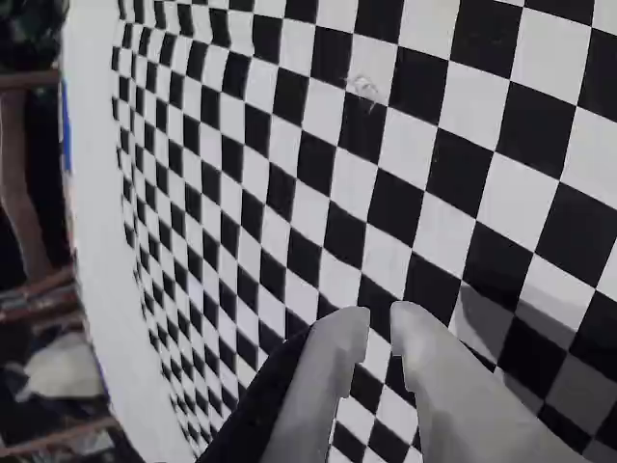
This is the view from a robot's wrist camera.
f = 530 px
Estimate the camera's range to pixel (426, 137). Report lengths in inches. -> The camera is 6 in from pixel (426, 137).
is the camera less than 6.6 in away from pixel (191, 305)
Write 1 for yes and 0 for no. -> 0
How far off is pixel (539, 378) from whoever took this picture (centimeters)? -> 14 cm from the camera.
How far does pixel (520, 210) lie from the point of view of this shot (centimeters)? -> 13 cm or so.
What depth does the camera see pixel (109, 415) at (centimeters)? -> It's 115 cm away.
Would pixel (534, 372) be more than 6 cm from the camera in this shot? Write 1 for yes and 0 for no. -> 1
